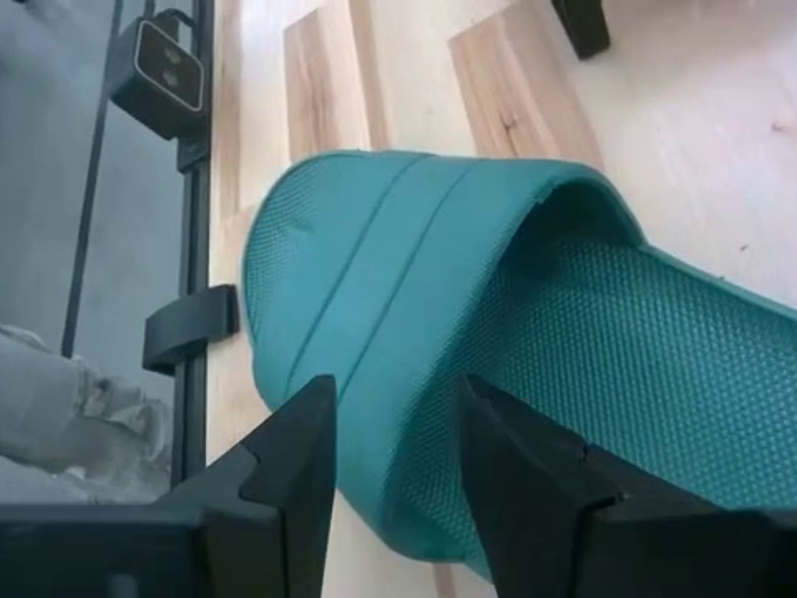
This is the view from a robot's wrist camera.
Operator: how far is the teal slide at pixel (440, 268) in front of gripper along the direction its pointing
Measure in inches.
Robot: 0.8 inches.
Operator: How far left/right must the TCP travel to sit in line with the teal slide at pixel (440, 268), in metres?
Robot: Right by 0.011 metres.
